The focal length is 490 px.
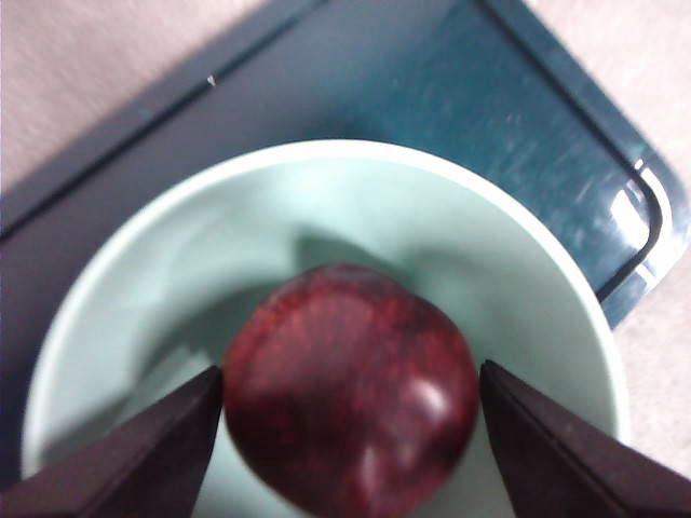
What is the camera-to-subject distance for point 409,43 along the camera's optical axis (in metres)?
0.18

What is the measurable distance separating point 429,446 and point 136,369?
79mm

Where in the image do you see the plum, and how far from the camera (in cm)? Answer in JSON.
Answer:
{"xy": [351, 390], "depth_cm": 9.4}

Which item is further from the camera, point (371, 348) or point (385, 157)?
point (385, 157)

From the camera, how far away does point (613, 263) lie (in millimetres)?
175

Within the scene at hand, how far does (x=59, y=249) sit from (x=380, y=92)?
0.380ft

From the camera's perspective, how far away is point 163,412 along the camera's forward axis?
96 mm

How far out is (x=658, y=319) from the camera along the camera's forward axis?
7.03 inches

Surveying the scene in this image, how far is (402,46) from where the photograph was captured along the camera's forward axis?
17.5cm

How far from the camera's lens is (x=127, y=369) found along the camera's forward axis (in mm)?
124

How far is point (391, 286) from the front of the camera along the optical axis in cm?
11.2

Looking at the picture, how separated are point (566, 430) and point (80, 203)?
14.7 centimetres

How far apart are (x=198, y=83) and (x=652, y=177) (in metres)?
0.16

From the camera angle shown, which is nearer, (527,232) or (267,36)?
(527,232)

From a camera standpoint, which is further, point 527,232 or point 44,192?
point 44,192

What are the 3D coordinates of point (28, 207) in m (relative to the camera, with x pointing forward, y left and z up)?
(0.150, 0.099, 0.016)

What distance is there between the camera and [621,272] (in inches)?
6.89

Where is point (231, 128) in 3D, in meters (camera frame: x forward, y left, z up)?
(0.163, 0.040, 0.043)
